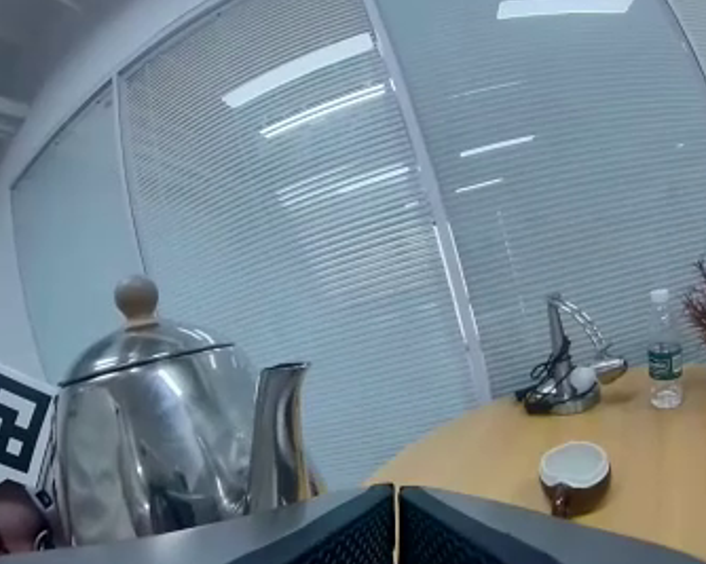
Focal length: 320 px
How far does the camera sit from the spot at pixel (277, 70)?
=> 100.5 centimetres
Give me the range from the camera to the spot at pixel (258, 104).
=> 102.1 centimetres
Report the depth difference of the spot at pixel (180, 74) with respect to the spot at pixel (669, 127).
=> 41.9 centimetres
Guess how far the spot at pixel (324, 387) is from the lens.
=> 97.7 centimetres
